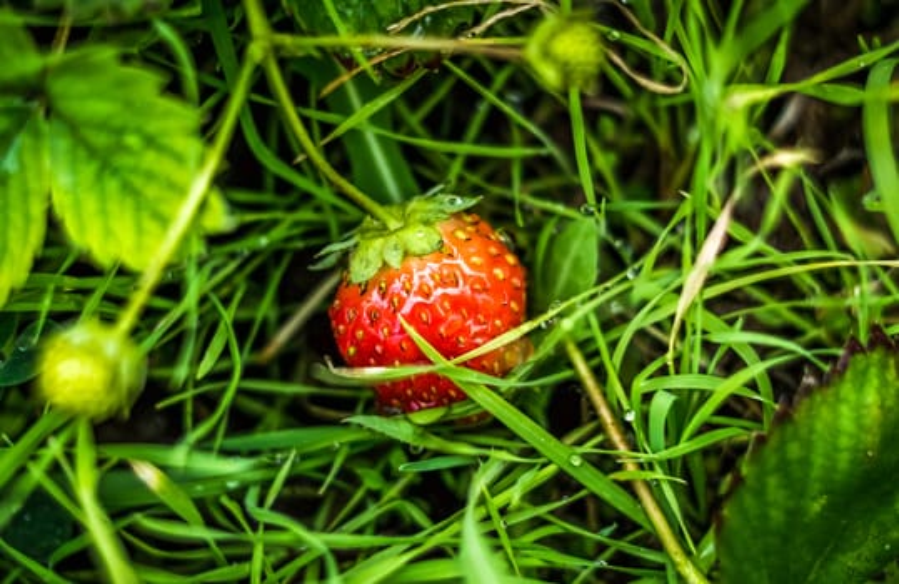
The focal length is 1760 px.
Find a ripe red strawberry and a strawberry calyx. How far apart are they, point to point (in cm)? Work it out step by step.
Ripe red strawberry: pixel (429, 299), depth ≈ 21.7 cm
Strawberry calyx: pixel (396, 234), depth ≈ 21.9 cm
Gap across the image ≈ 0.9 cm
Depth gap = 21.9 - 21.7 = 0.2 cm
Distance = sqrt(gap across the image^2 + depth gap^2) = sqrt(0.9^2 + 0.2^2) = 0.9 cm
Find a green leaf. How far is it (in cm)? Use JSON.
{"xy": [117, 156], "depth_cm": 20.2}
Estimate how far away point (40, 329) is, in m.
0.225
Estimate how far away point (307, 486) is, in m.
0.245
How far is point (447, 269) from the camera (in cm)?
21.8
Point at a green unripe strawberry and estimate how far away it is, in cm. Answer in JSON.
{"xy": [90, 371], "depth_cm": 18.8}
